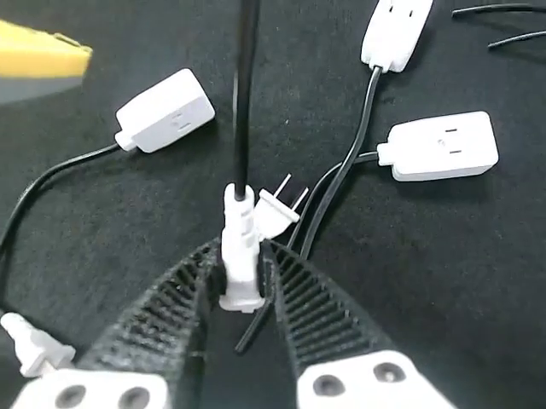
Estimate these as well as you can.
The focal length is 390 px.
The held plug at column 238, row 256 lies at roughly 12.2 cm from the camera.
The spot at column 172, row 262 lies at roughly 21.0 cm from the camera.
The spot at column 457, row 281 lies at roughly 18.9 cm from the camera.
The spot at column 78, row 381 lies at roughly 7.3 cm from the camera.
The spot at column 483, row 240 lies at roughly 19.4 cm from the camera.
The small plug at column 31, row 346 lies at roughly 18.1 cm from the camera.
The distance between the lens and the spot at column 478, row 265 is 19.0 cm.
